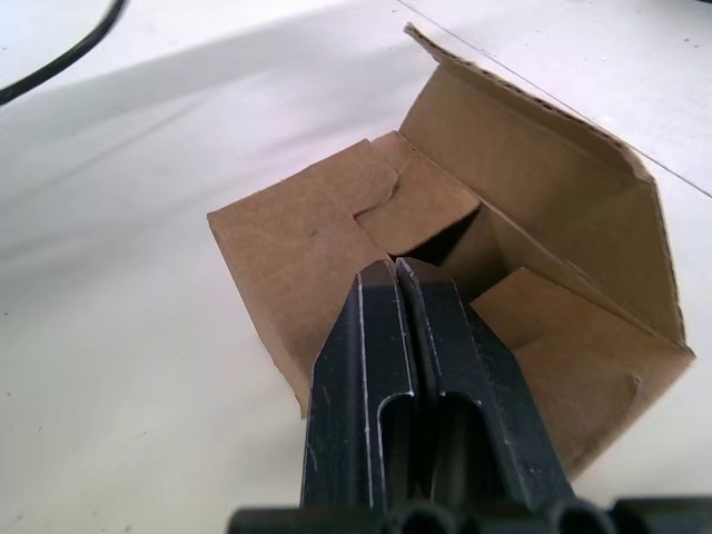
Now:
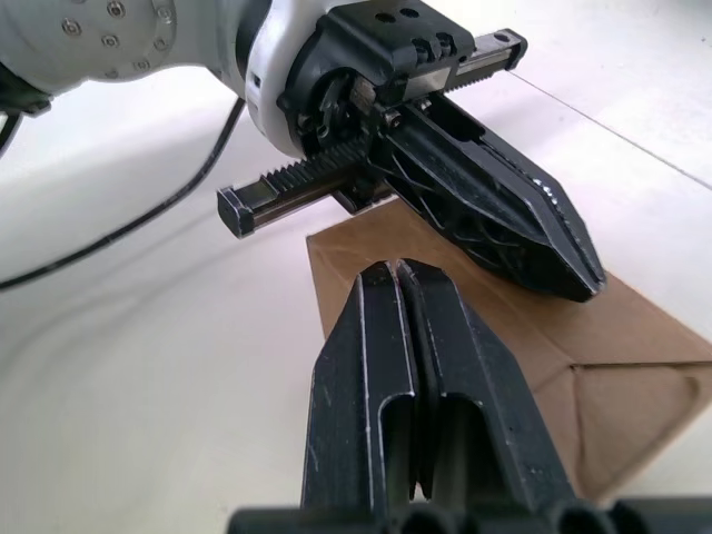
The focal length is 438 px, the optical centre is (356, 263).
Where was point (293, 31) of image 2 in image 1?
out of view
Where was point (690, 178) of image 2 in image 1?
[673, 175]
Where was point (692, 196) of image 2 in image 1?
[676, 193]
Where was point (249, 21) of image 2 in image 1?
out of view
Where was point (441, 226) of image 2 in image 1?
moved
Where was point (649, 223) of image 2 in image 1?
hidden
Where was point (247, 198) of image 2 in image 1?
moved
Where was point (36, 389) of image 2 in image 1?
out of view
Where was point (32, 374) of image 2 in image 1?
out of view
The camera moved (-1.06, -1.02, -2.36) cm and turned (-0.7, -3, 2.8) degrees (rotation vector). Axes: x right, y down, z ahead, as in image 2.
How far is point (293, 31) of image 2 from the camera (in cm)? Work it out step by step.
Same point in image 1: out of view, so can't triangulate
Estimated depth ≈ 12.3 cm
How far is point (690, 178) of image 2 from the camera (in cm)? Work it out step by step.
Same point in image 1: (673, 175)
Lens distortion: small
Without the rotation = (673, 175) rotated by (0.7, 3, -2.8) degrees = (705, 149)
Parallax in y = 149 - 178 = -29 px
Pixels from centre = 149 - 263 = -114 px
Depth = (focal length · move down - pixels from centre · move ahead) / parallax = (438 · (-1.02) - (-114) · (-2.36)) / (-29) = (-446.76 - 269.04) / (-29) = -715.8 / (-29) = 24.7 cm
